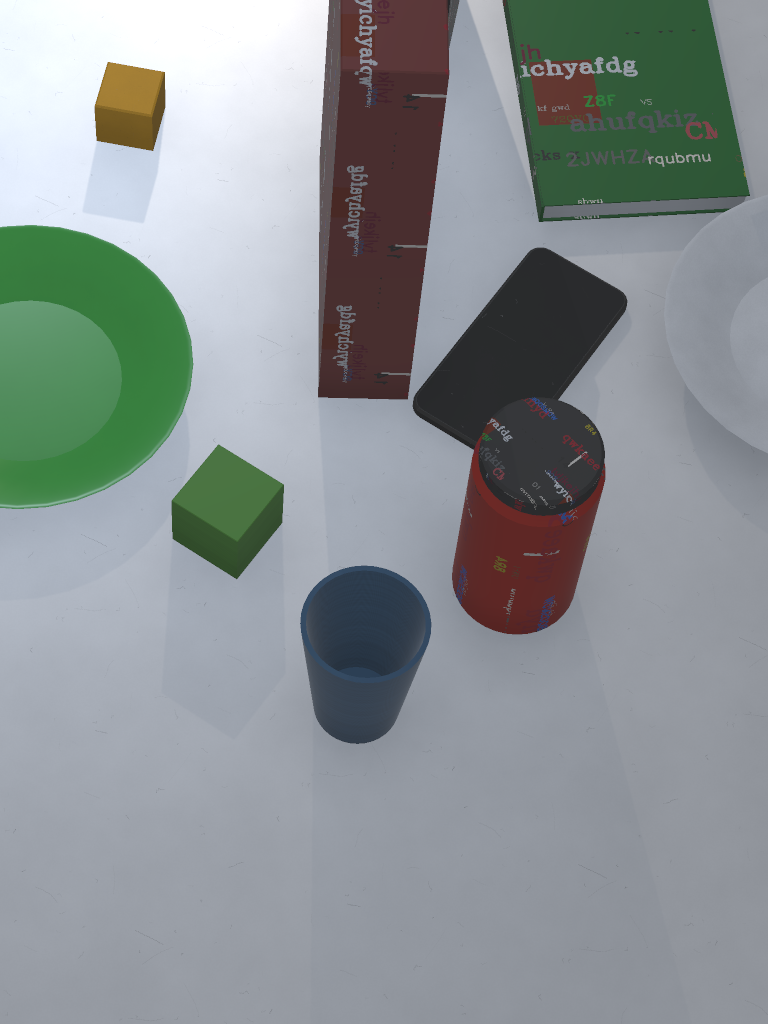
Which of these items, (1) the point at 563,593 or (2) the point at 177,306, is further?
(2) the point at 177,306

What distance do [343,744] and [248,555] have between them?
123mm

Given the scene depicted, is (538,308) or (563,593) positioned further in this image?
(538,308)

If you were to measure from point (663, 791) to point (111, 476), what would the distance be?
0.36 meters

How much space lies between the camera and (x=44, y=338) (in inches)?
58.89

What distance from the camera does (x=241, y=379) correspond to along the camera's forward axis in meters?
1.50

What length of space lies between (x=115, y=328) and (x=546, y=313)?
0.849 ft

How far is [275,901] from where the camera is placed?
133.8cm

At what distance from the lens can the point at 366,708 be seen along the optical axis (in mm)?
1330

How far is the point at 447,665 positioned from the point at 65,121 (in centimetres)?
43.9

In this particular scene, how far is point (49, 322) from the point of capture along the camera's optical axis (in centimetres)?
150.2

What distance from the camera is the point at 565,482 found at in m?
1.30

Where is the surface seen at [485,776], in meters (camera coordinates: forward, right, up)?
(1.380, 0.056, -0.145)

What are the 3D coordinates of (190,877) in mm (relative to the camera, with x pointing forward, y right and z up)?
(1341, -103, -194)

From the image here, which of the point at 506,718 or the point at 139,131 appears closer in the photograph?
the point at 506,718

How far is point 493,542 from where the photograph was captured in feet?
4.39

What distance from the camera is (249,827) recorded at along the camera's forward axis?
135.7 centimetres
